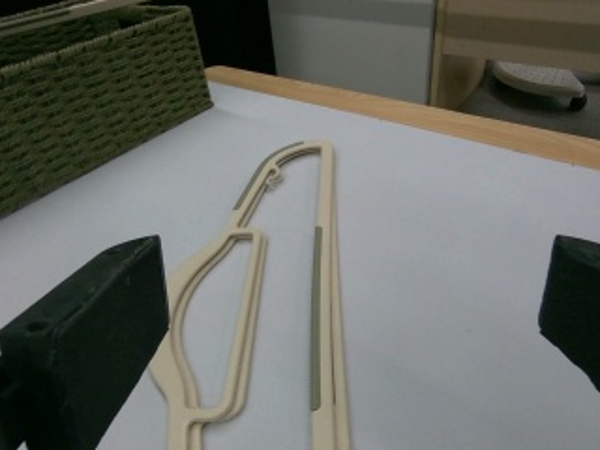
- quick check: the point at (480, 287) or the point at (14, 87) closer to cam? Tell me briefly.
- The point at (480, 287), I think.
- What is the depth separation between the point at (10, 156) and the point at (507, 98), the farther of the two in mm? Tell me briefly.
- Looks like 1348 mm.
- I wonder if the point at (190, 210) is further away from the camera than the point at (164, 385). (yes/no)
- yes
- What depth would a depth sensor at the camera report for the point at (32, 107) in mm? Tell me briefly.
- Depth: 392 mm.
